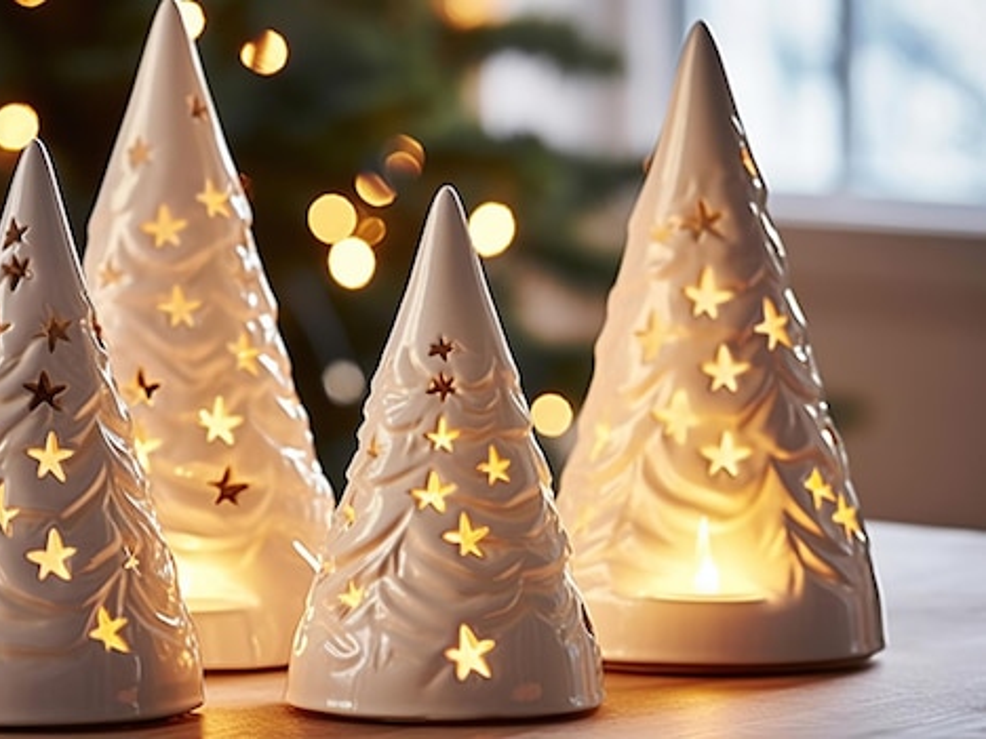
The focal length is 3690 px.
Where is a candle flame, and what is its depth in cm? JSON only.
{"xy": [706, 563], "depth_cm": 113.5}
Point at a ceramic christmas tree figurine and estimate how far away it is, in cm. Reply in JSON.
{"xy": [713, 428], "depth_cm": 113.1}
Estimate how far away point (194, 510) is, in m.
1.131
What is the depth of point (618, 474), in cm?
114.5
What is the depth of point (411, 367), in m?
1.053
